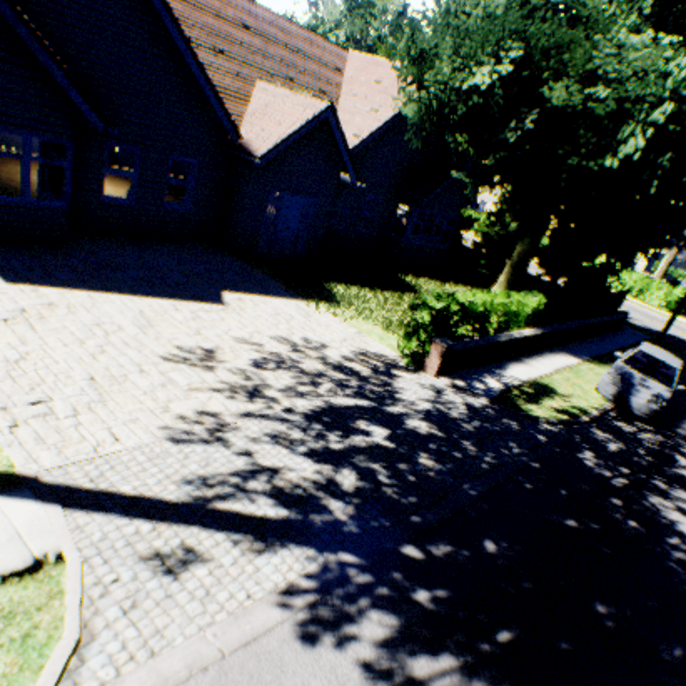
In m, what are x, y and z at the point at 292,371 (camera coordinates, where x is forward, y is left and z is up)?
(11.73, 1.11, -0.69)

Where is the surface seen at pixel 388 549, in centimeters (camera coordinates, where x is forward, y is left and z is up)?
(714, -63, -292)

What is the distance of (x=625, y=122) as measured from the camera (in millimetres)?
16541

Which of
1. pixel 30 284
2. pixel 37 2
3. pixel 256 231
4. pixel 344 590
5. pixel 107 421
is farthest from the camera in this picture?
pixel 256 231

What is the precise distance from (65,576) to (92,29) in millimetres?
14034

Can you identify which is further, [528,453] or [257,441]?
[528,453]

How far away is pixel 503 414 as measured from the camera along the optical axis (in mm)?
12931

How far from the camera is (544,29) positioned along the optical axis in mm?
16668

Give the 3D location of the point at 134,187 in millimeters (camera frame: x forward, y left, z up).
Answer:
(16791, 6267, 4500)

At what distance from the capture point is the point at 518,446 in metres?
11.5

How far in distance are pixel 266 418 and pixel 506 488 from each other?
4.65m

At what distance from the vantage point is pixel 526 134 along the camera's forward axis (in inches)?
734

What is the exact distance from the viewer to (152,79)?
15992 mm

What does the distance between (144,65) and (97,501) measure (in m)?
13.4

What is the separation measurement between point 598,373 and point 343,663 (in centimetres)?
1664

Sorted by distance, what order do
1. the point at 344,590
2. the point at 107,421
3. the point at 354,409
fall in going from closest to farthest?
the point at 344,590
the point at 107,421
the point at 354,409

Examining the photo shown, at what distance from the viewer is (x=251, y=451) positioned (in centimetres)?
836

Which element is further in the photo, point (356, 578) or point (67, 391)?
point (67, 391)

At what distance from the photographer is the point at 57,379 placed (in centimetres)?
869

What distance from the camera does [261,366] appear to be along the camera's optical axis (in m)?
11.5

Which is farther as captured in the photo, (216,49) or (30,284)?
(216,49)

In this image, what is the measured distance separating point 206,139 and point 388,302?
785cm

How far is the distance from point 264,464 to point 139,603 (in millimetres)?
3138
